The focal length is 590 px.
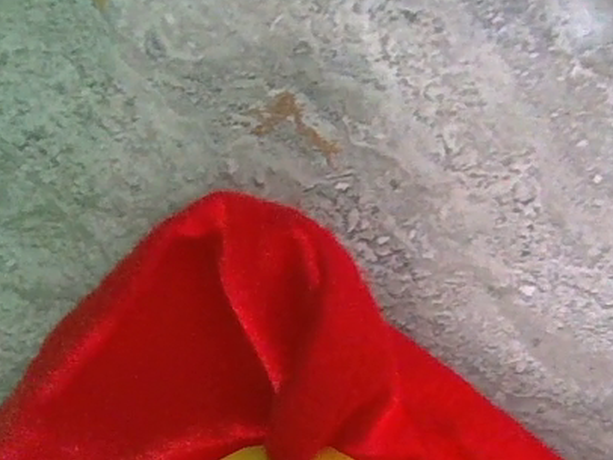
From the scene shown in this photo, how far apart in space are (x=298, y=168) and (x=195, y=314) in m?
0.030

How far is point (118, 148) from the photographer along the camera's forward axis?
0.306ft

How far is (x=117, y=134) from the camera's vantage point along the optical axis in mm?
93

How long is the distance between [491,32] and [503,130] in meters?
0.015

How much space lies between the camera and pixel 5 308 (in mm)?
97

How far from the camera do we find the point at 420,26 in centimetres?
9.3

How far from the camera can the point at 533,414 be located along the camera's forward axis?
10.6 cm

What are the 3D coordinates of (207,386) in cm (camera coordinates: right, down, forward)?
(-1.7, 2.7, 9.9)

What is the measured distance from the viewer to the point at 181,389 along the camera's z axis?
0.324ft

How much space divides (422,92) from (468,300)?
1.40 inches

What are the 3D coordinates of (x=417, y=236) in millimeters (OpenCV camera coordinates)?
(18, 1, 99)

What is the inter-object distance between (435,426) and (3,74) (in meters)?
0.090

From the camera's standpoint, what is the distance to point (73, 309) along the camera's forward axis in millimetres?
97

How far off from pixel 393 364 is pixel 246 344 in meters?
0.024

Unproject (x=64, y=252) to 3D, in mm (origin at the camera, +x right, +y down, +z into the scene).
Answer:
(-40, 4, 96)

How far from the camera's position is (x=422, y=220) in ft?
0.323

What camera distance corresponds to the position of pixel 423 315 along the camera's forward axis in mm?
101

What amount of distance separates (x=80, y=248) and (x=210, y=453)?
0.041 meters
